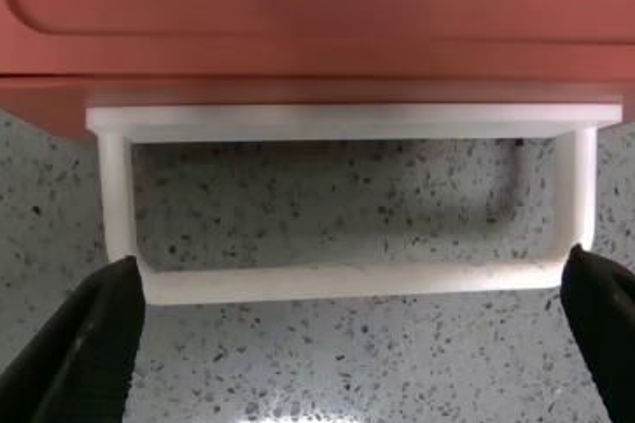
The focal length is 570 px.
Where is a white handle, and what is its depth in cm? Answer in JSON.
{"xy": [245, 123], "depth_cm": 14.9}
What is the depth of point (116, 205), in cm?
15.8
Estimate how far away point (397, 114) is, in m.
0.152
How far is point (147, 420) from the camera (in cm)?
21.0
